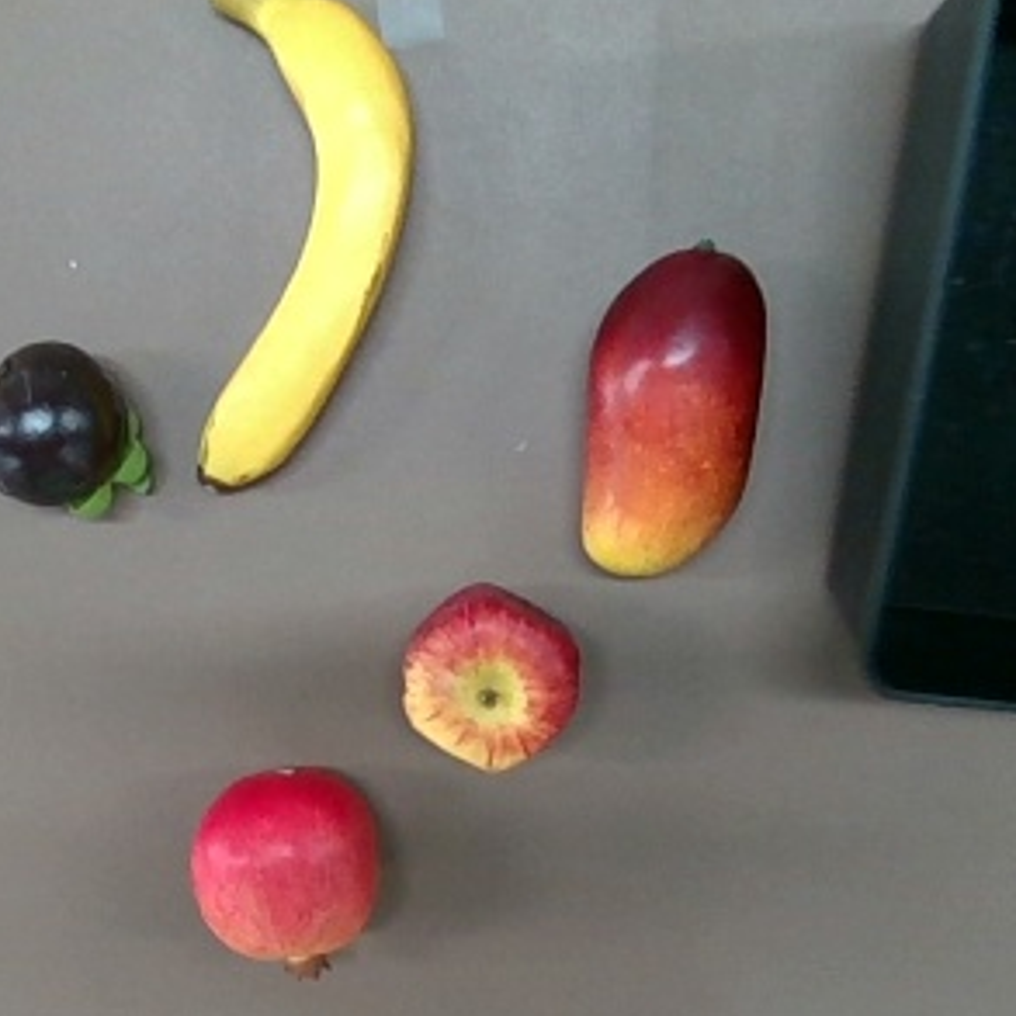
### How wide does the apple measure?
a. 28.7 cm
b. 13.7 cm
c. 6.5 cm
c

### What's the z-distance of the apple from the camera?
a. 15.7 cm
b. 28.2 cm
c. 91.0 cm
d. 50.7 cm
d

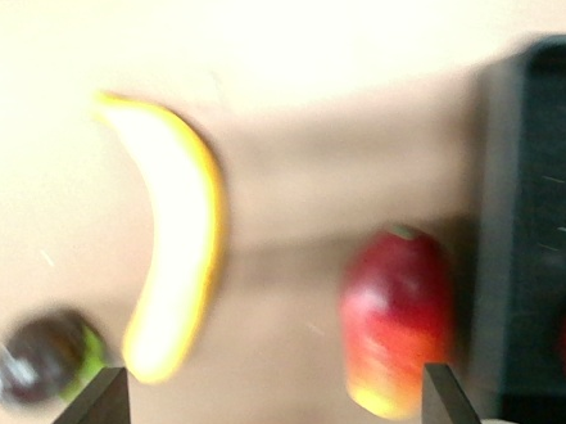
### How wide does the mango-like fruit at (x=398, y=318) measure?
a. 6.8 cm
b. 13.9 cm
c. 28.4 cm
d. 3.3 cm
a

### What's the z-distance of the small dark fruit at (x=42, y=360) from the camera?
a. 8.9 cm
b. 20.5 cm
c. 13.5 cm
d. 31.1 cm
d

